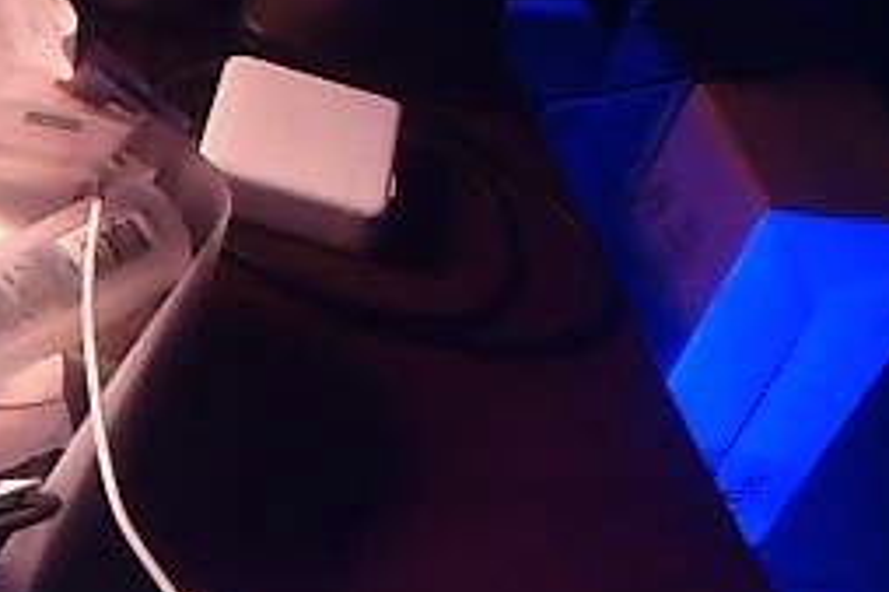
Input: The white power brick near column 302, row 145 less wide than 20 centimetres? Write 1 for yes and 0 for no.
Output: 1
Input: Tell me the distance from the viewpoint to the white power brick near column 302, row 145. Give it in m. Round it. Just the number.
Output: 0.64
